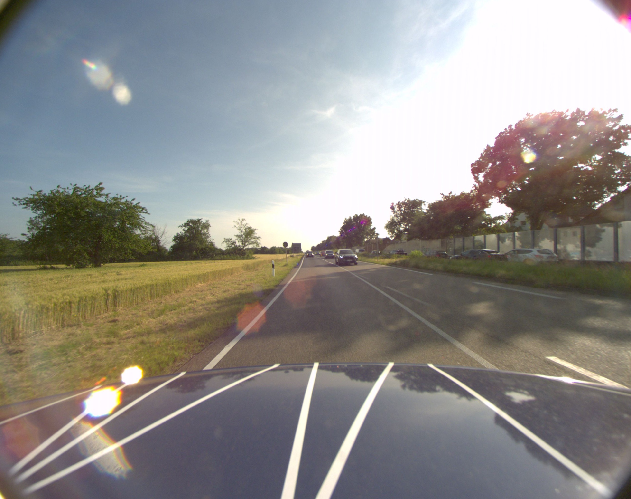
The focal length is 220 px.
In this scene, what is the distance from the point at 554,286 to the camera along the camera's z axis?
739cm

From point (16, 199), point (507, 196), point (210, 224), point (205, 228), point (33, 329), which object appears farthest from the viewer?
point (210, 224)

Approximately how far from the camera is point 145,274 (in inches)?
593

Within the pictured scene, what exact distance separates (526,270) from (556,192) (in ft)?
67.3

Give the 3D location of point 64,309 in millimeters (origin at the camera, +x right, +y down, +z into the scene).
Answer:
(-6283, 1426, 5513)

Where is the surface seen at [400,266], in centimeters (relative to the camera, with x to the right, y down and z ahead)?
(634, 112, 1685)

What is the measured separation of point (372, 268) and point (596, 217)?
132 ft

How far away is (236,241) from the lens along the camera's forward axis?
43242 millimetres

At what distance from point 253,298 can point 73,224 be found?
24864mm

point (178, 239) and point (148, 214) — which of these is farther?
point (178, 239)

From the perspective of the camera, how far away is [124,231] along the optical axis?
969 inches

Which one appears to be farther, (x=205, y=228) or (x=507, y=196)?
(x=205, y=228)

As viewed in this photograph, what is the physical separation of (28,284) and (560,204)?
43.5m

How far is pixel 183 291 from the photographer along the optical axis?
10508 millimetres

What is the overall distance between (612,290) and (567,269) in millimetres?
2403

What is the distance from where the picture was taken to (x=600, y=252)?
32054 millimetres

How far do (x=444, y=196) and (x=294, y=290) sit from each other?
45549 millimetres

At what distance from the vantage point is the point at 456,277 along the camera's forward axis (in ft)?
36.2

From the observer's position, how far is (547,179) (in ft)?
69.8

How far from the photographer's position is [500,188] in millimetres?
27485

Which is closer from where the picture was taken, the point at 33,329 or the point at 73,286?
the point at 33,329

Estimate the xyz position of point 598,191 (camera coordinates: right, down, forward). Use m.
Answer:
(25.71, -5.47, 20.22)

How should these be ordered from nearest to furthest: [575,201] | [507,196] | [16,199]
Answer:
[16,199]
[575,201]
[507,196]
